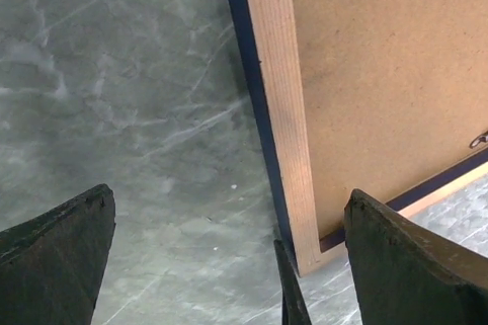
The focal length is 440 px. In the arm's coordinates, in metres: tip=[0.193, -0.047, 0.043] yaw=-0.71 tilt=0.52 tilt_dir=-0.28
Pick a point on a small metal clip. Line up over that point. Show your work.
Small metal clip: at (485, 138)
Where the gripper would land: (188, 133)
Error right in the image ≈ 0.184 m
Error up in the image ≈ -0.056 m
Image right, in the arm's axes = (cos(yaw), sin(yaw)) = (cos(-0.71), sin(-0.71)) = (0.758, -0.652)
Image up, in the arm's axes = (-sin(yaw), cos(yaw)) = (0.652, 0.758)
Move = error right × image right + error up × image up = 0.184 × (0.758, -0.652) + (-0.056) × (0.652, 0.758) = (0.103, -0.162) m
New position = tip + move = (0.193, -0.047) + (0.103, -0.162) = (0.296, -0.209) m
Distance to move = √(0.103² + (-0.162)²) = 0.192 m
Lined up already (within 0.02 m)? 0.192 ≥ 0.02, so no
